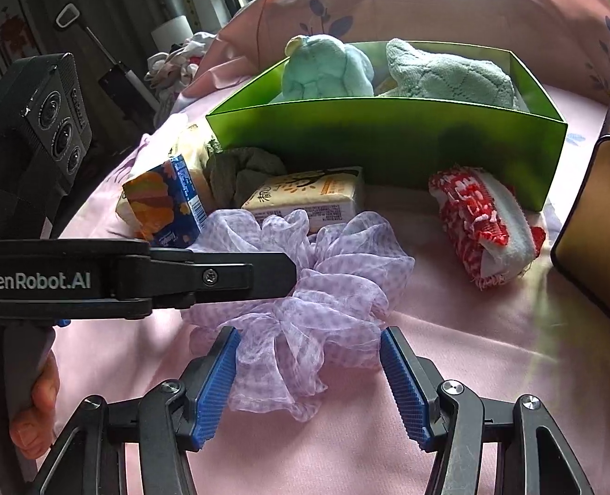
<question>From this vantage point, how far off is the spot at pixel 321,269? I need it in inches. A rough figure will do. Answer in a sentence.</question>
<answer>The camera depth at the spot at pixel 321,269 is 5 inches.</answer>
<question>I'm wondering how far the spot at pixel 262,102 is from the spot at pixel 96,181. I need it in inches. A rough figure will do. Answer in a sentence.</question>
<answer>The straight-line distance between the spot at pixel 96,181 and the spot at pixel 262,102 is 80 inches.</answer>
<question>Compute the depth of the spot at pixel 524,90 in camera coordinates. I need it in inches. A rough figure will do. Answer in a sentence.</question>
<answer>The camera's distance to the spot at pixel 524,90 comes out to 7 inches.</answer>
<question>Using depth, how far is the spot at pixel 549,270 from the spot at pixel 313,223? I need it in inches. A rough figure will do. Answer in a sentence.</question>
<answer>distance from the spot at pixel 549,270 to the spot at pixel 313,223 is roughly 6 inches</answer>
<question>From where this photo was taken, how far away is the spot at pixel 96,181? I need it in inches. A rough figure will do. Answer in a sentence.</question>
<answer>In this image, the depth of the spot at pixel 96,181 is roughly 64 inches.</answer>
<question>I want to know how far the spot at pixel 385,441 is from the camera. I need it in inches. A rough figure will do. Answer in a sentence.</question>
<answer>Looking through the camera, the spot at pixel 385,441 is about 4 inches away.</answer>
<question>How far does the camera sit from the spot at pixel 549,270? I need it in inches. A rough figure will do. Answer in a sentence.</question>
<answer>Measured from the camera, the spot at pixel 549,270 is 5 inches away.</answer>
